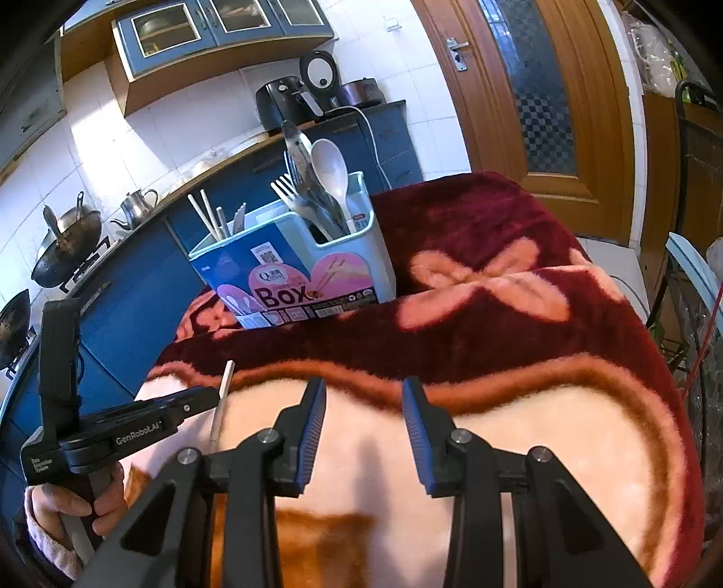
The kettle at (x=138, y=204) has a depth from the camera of 28.5 inches.
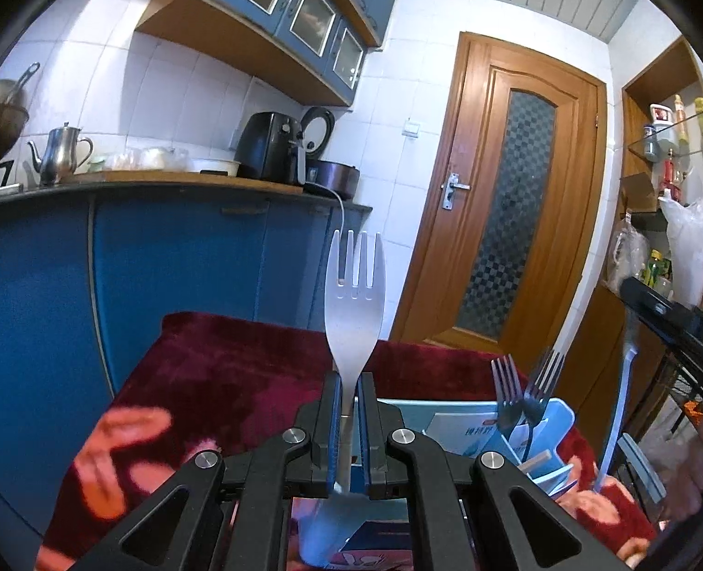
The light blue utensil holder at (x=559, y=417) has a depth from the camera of 6.4 inches.
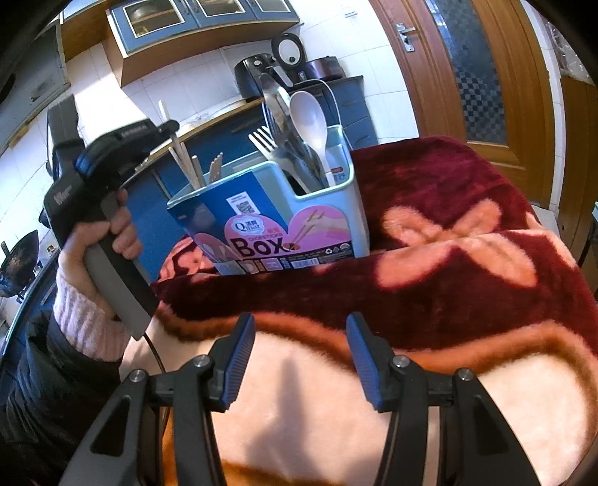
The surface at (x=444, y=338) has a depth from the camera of 4.5 inches.
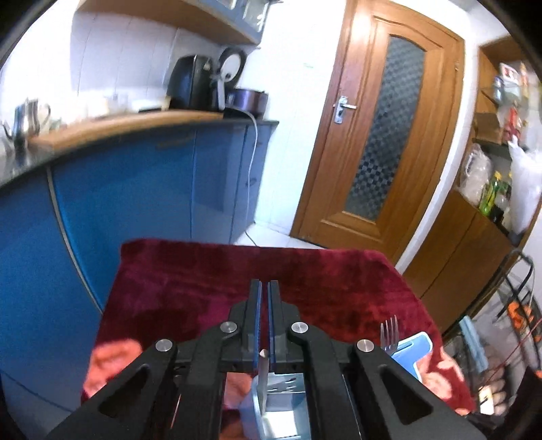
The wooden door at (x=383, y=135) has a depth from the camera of 40.0 inches.
